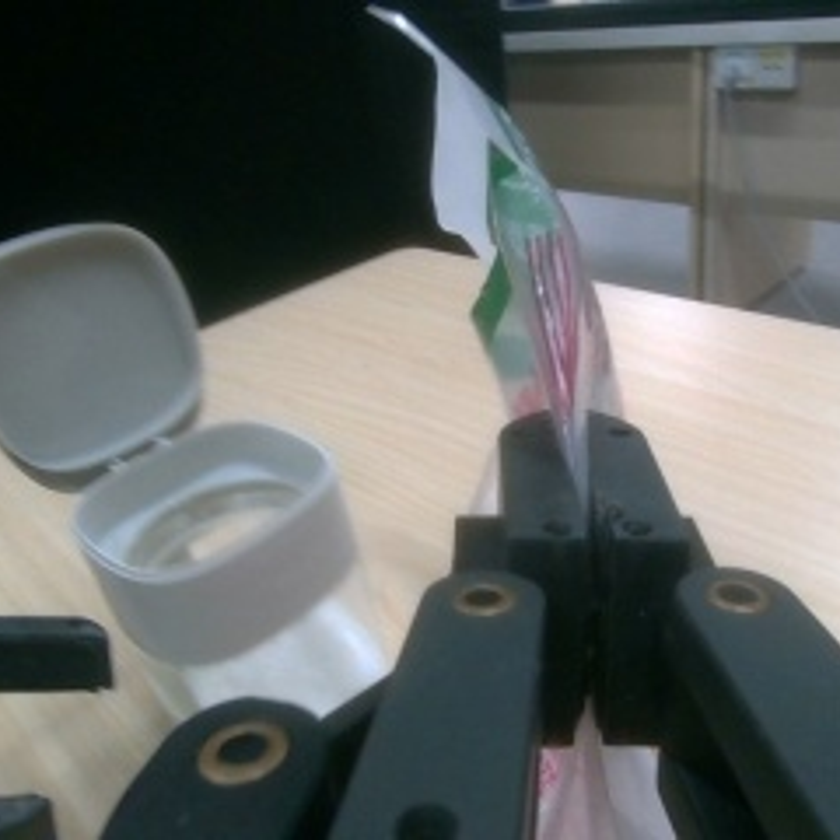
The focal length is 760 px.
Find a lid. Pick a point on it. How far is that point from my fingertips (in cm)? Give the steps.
Where the fingertips would meet: pixel (552, 464), depth ≈ 11.2 cm
Lid: pixel (64, 316), depth ≈ 24.5 cm
Ahead = object depth − fingertip depth = 24.5 − 11.2 = 13.3 cm
Right of the fingertips ≈ -14.7 cm
Down from the fingertips ≈ -4.0 cm
Total distance = √(ahead² + right² + down²) = √(13.3² + (-14.7)² + (-4.0)²) = 20.2 cm
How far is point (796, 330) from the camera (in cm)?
51.1
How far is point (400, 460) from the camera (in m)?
0.427
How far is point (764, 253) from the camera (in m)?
1.949
